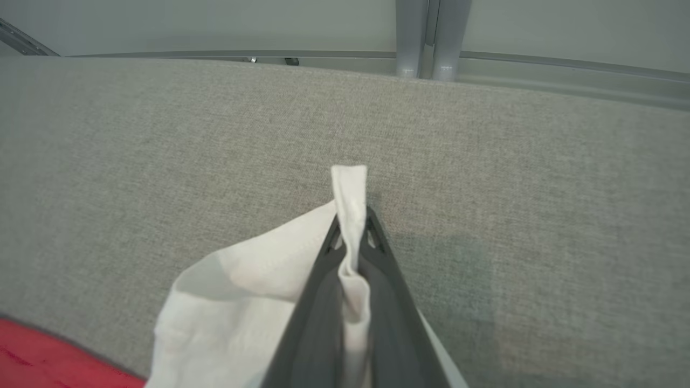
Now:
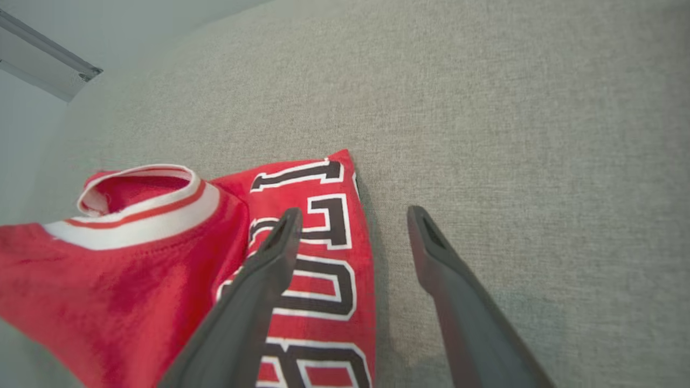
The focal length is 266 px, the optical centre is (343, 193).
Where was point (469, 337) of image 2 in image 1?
on the gripper
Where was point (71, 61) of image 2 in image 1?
out of view
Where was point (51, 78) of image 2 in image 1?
out of view
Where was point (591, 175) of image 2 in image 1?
out of view
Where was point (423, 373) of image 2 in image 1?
out of view
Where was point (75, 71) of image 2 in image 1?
out of view
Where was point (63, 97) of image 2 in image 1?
out of view
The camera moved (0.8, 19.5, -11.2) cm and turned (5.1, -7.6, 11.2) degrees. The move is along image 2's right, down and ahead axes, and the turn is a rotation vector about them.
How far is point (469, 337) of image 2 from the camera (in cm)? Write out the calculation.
Match in image 1: it moves with the camera, so can't triangulate
Estimated depth ≈ 6.1 cm
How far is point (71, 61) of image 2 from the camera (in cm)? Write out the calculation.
Match in image 1: out of view, so can't triangulate
Estimated depth ≈ 73.6 cm
